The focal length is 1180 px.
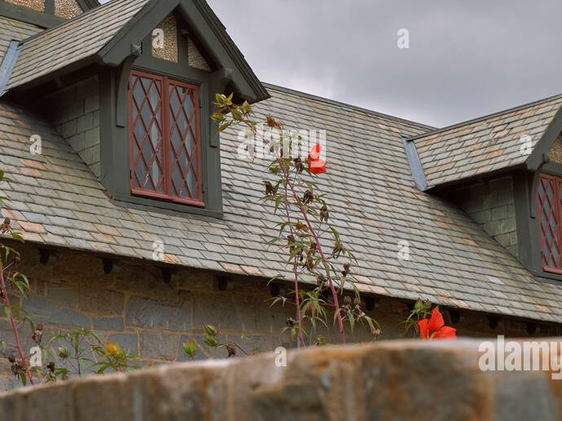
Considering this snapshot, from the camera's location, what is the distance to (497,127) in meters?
16.0

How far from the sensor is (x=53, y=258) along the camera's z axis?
32.3ft

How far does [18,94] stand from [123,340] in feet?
10.1

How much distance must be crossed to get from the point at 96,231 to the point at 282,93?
23.6ft

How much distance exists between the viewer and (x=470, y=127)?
16679mm

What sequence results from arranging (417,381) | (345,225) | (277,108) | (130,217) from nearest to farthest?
(417,381) < (130,217) < (345,225) < (277,108)

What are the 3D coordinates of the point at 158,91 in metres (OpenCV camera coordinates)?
(-1.21, -1.17, 11.63)

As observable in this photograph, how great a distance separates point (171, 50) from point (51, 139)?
149cm

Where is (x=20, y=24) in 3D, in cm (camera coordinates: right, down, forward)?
(-303, -216, 1375)

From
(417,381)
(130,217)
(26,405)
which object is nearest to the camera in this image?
(417,381)

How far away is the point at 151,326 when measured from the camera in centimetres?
1037

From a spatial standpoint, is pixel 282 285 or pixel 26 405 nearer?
pixel 26 405

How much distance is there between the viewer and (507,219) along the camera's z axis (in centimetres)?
1529

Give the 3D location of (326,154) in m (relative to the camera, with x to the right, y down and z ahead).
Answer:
(0.58, -0.72, 15.14)

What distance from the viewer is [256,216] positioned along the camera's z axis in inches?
475

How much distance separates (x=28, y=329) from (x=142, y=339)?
1.08m

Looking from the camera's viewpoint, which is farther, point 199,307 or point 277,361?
point 199,307

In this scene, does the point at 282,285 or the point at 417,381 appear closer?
the point at 417,381

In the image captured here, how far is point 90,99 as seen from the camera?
11.4 metres

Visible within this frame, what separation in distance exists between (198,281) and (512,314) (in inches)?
157

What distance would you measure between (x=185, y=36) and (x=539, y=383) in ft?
34.4

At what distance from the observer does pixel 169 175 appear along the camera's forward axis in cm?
1157

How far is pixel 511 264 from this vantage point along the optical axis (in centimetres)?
1461
